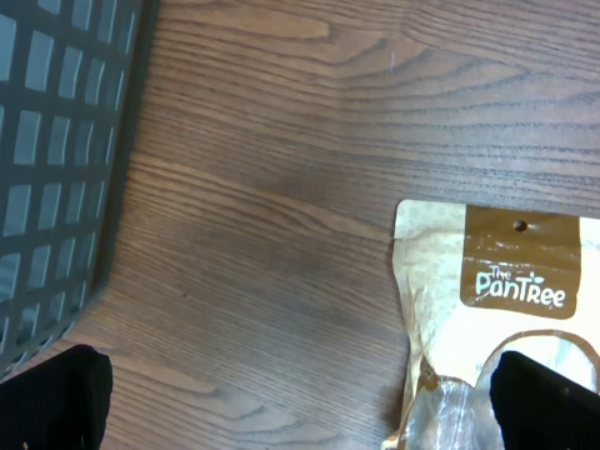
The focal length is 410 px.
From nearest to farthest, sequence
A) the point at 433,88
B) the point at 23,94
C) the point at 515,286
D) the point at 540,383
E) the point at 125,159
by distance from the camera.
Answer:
1. the point at 540,383
2. the point at 23,94
3. the point at 515,286
4. the point at 433,88
5. the point at 125,159

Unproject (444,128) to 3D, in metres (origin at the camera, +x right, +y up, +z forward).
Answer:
(0.096, 0.065, 0.271)

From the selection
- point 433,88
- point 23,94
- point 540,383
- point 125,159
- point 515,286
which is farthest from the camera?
point 125,159

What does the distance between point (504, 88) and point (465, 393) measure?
0.196 meters

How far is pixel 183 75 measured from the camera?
302 millimetres

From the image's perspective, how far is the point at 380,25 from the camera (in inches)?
10.71

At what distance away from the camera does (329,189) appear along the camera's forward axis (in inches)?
11.42

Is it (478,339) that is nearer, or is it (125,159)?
(478,339)

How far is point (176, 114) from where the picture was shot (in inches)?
12.04

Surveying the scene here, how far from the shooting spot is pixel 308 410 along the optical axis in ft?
1.019

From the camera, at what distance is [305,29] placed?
0.924ft

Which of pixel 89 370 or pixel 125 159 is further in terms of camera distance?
pixel 125 159

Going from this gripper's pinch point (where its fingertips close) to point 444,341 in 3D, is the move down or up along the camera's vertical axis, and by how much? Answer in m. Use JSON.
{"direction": "down", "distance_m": 0.039}

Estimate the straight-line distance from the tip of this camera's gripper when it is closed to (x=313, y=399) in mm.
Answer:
236

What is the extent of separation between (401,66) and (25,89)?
21.8cm

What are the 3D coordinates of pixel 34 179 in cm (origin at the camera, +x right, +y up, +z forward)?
(-13.7, 2.3, 20.6)

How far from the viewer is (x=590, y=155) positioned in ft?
0.841

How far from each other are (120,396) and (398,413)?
0.753 feet

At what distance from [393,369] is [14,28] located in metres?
0.295

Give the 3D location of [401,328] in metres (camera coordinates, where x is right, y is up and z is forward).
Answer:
(0.073, -0.074, 0.291)

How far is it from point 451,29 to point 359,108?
0.252 ft

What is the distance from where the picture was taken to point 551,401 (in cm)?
7.4

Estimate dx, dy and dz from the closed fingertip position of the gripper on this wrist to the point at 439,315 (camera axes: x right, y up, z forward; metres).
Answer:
(0.088, -0.022, 0.157)

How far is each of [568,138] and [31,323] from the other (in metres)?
0.349

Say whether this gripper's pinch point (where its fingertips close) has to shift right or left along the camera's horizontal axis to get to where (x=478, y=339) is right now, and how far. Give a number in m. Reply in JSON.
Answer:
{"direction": "right", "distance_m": 0.112}

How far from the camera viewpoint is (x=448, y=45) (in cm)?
26.6

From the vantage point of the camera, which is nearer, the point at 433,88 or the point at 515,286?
the point at 515,286
